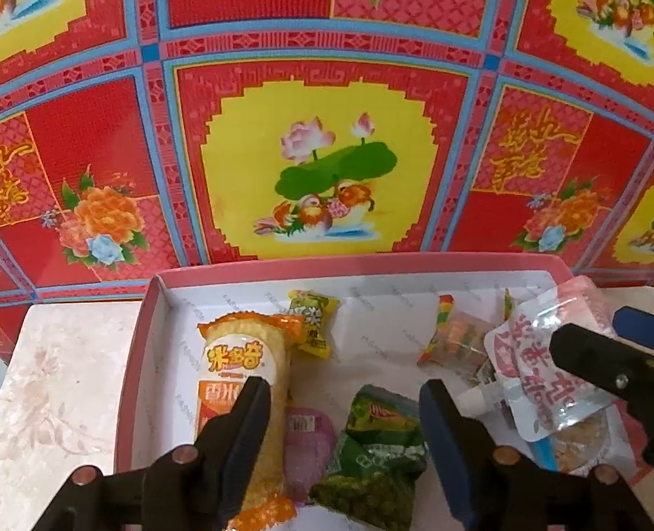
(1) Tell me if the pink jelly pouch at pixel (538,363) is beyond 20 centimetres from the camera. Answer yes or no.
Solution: no
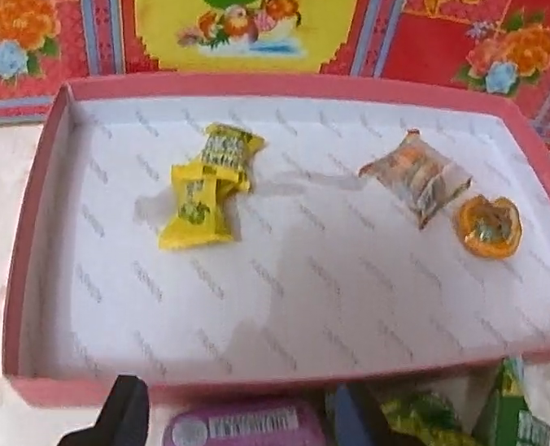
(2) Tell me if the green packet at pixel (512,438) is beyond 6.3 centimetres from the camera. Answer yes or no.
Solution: yes
